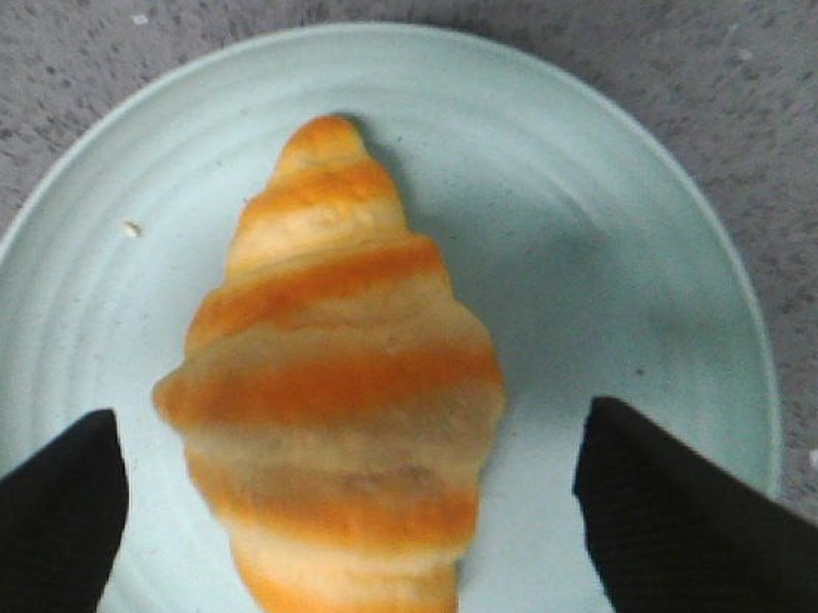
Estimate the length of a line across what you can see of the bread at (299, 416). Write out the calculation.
Actual size: about 8.0 cm
Edges: (189, 471), (483, 326)
Size in pixels = sqrt((483 - 189)^2 + (471 - 326)^2) = 328 px
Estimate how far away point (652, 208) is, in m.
0.20
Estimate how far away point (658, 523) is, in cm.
8.4
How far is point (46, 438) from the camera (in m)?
0.20
